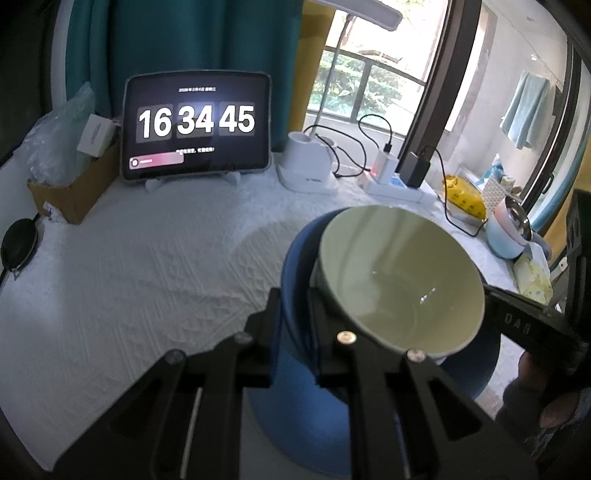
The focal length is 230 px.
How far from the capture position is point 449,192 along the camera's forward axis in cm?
41.7

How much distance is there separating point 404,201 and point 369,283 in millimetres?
321

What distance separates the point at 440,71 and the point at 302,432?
0.725 meters

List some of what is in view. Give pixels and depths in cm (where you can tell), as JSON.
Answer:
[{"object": "blue plate", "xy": [296, 417]}, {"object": "blue bowl", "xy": [296, 266], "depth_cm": 12.7}, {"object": "cream bowl", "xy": [401, 281], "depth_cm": 17.4}, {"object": "tablet", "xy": [197, 127], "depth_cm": 29.7}, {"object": "cardboard box", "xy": [72, 188]}]

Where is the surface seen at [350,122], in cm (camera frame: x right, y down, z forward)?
(51.2, -104.8, 181.0)

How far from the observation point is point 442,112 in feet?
1.410

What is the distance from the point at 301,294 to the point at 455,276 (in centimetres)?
12.4

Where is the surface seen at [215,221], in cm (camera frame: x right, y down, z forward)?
(-9.9, -2.1, 27.4)

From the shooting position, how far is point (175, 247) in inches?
9.12

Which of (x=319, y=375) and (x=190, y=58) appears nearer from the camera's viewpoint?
(x=319, y=375)

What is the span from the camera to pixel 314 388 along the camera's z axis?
0.160 meters

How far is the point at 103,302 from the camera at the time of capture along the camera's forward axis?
0.160 m

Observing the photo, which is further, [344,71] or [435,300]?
[344,71]

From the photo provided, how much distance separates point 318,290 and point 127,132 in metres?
0.352

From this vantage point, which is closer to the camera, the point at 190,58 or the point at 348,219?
the point at 348,219

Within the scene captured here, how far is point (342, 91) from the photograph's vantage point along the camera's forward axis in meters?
1.624

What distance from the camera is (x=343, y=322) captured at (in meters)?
0.095

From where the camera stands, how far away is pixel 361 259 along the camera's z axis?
0.173 meters
